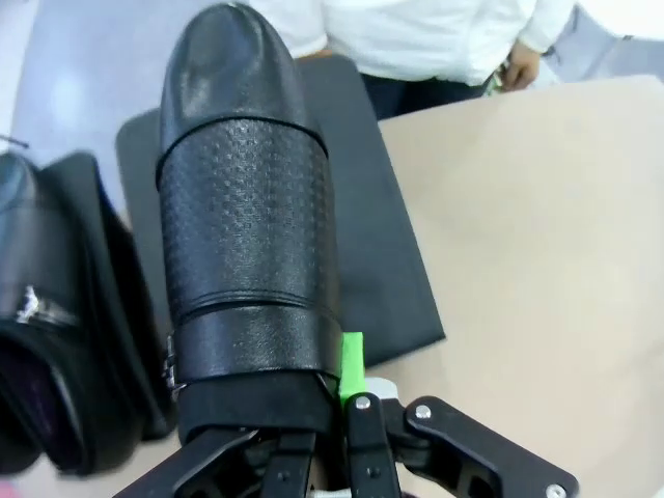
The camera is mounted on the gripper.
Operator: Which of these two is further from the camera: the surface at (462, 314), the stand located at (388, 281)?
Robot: the surface at (462, 314)
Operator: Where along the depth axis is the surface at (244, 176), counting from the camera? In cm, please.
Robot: 12.6 cm
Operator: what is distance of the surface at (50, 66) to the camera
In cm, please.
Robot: 152.9 cm
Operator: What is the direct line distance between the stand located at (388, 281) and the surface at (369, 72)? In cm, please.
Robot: 32.3 cm
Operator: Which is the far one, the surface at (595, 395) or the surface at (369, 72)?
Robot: the surface at (369, 72)
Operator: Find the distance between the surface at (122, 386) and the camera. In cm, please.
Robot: 25.4 cm
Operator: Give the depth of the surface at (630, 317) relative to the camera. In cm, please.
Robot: 35.9 cm
